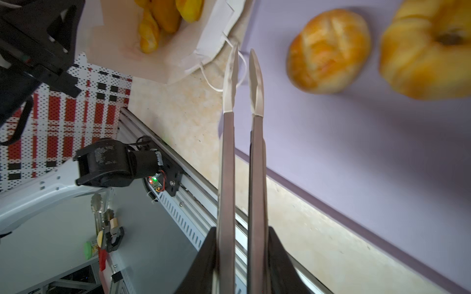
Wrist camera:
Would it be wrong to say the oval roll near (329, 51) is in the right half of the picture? No.
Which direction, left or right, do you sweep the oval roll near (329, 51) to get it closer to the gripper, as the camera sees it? Left.
